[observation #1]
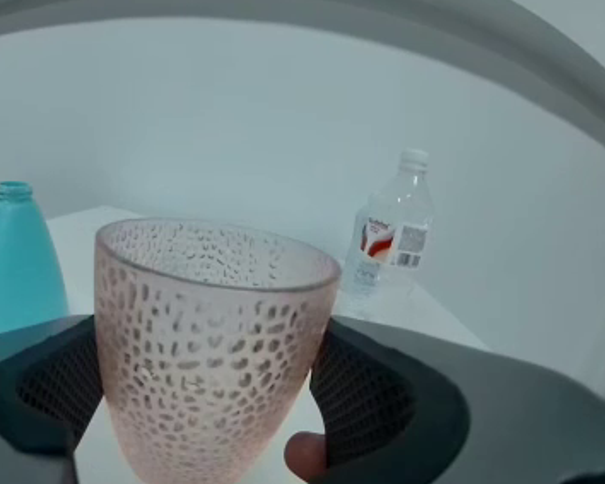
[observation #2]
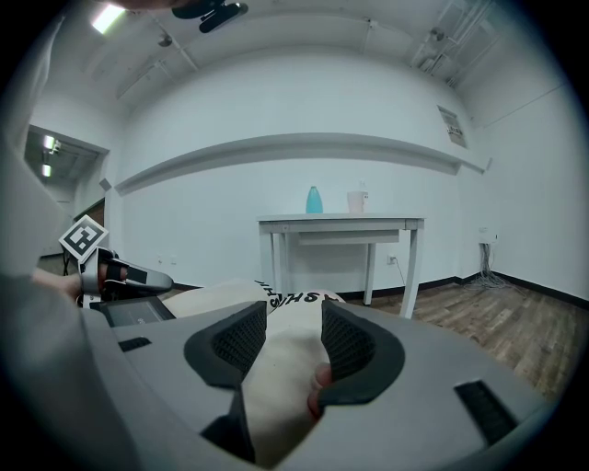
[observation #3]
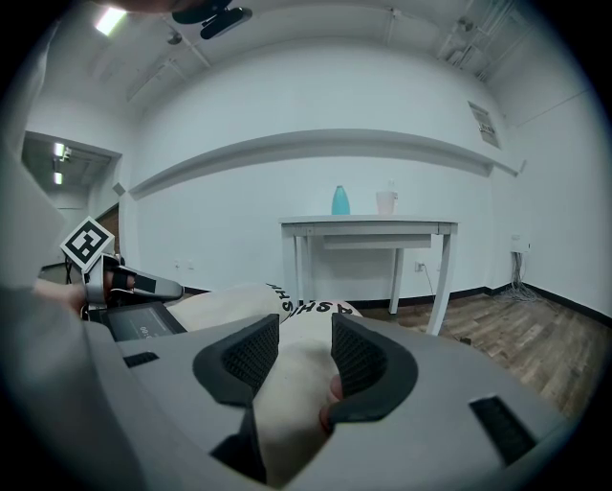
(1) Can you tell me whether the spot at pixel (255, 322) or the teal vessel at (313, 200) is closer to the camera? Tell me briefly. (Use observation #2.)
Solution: The spot at pixel (255, 322), I think.
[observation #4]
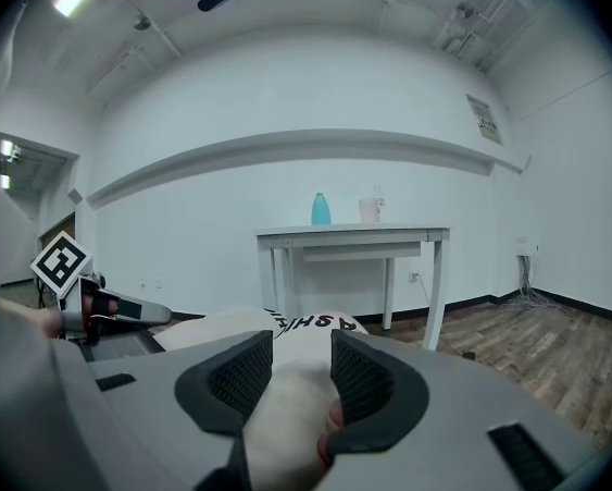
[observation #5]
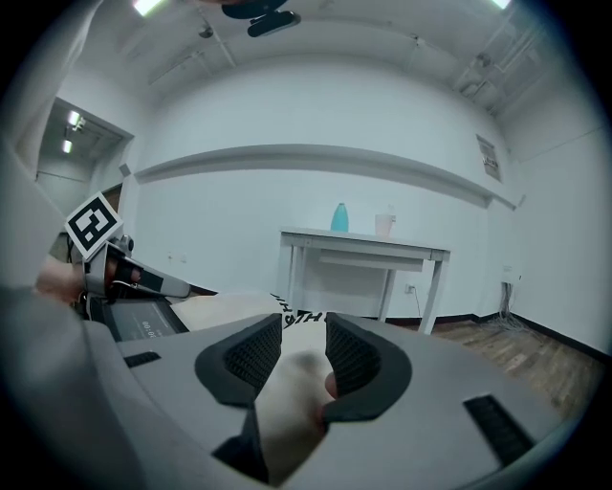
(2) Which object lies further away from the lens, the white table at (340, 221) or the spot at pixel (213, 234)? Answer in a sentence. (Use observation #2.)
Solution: The spot at pixel (213, 234) is the more distant one.
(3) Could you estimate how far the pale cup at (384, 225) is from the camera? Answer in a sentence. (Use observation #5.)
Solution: It's 57.1 cm away.
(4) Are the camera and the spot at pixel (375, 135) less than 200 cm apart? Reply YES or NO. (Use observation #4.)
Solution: YES
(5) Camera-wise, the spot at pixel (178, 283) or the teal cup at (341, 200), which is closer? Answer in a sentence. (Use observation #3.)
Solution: That's the teal cup at (341, 200).
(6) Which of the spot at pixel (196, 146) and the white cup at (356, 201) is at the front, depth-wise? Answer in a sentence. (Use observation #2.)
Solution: The white cup at (356, 201) is nearer.
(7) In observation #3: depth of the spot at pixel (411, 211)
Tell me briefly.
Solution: About 102.7 cm from the camera.
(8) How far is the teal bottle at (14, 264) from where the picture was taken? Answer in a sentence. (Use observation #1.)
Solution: Its depth is about 9.6 cm.
